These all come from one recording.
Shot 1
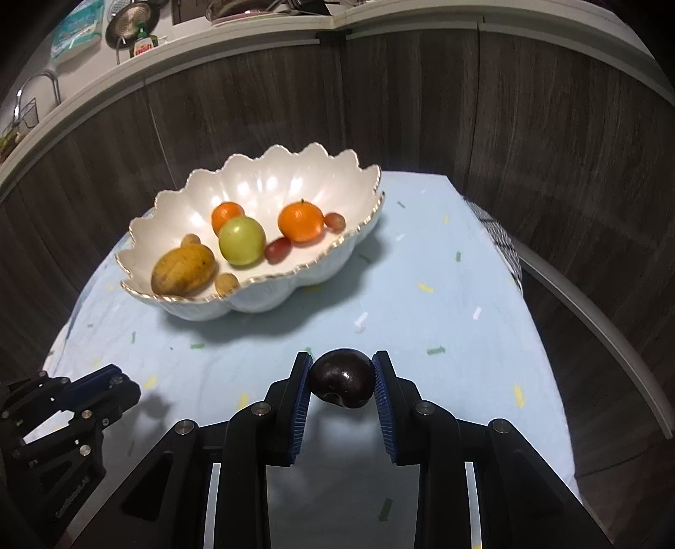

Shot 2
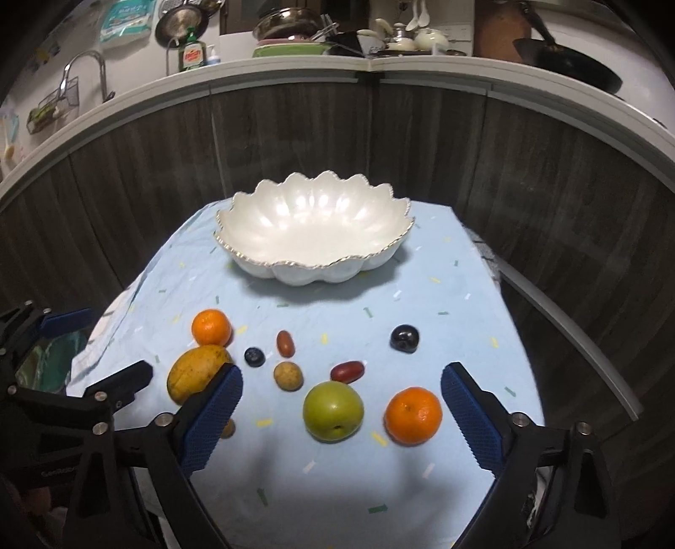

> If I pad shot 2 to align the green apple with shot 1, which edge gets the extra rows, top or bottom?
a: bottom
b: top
a
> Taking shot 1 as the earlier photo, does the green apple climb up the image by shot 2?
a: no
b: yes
a
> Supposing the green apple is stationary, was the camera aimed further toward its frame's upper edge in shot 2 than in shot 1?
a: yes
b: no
a
